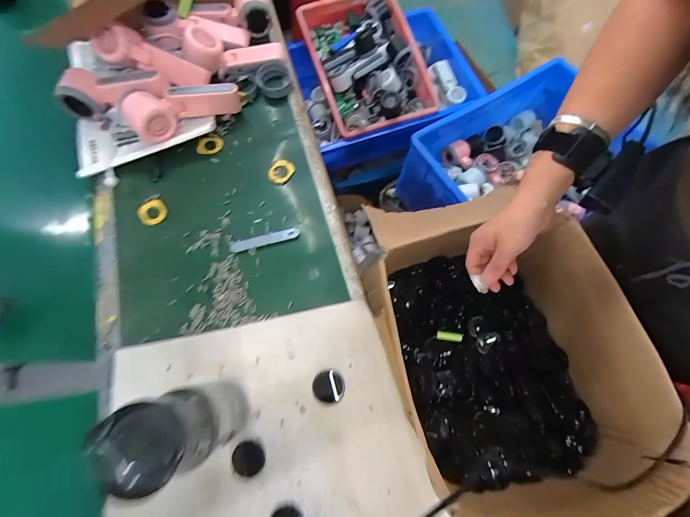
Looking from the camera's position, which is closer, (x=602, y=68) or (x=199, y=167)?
(x=602, y=68)

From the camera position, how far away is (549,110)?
3.014 feet

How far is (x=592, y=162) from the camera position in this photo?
30.9 centimetres

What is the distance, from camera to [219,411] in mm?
278

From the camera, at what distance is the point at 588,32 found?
1.229 meters

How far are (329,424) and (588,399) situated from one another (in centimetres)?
43.7

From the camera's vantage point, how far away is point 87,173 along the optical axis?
0.459m

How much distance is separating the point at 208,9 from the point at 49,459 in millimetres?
861

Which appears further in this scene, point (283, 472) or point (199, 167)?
point (199, 167)

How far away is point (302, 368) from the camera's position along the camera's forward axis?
1.228 feet

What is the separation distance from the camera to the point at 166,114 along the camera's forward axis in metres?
0.440

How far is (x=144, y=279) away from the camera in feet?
1.353

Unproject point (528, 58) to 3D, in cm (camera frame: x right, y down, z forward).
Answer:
(83.0, -90.8, 137.2)

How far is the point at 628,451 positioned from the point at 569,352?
150 millimetres

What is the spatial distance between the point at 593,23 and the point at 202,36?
1532 mm

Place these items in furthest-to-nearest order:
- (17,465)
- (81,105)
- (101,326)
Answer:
1. (17,465)
2. (81,105)
3. (101,326)

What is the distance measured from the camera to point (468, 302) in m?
0.616

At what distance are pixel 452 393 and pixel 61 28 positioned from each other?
2.708ft

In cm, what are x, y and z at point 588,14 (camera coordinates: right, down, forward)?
(96.4, -96.4, 119.8)

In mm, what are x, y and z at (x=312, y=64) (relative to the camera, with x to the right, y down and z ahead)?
(-111, -663, 1034)

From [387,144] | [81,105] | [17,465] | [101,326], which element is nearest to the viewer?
[101,326]

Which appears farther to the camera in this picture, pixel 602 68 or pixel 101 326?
pixel 101 326

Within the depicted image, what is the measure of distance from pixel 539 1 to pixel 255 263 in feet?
5.412
